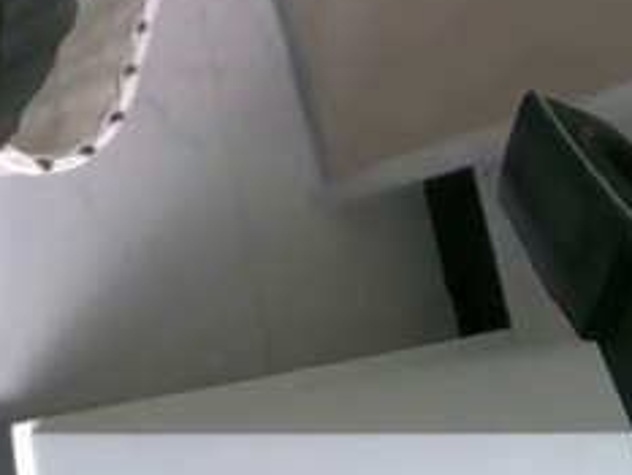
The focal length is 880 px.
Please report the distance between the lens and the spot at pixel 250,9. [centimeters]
126.3 centimeters
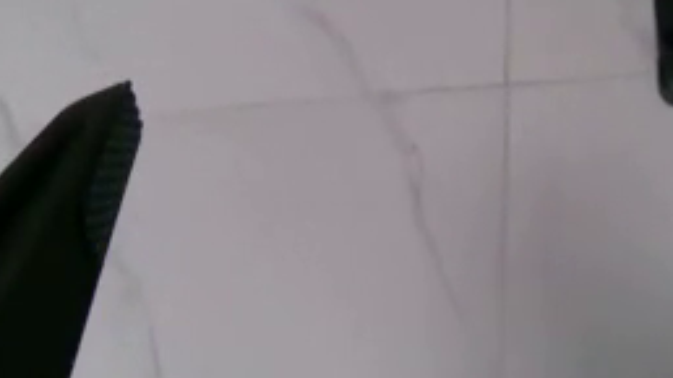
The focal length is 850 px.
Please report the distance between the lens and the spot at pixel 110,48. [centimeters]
105.0 centimeters
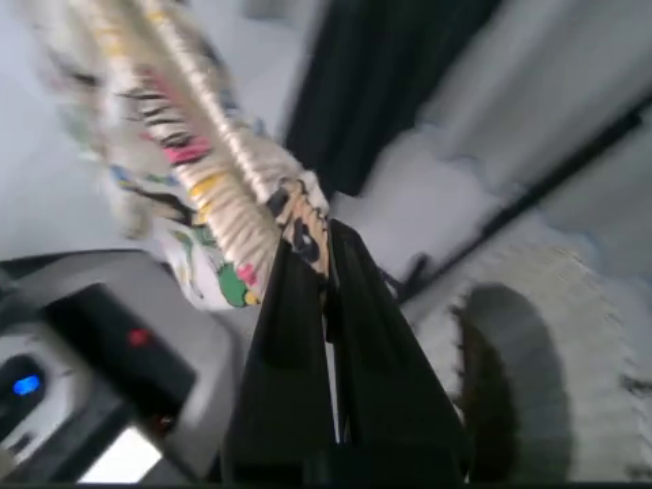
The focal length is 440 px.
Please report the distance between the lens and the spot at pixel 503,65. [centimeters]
114.1 centimeters
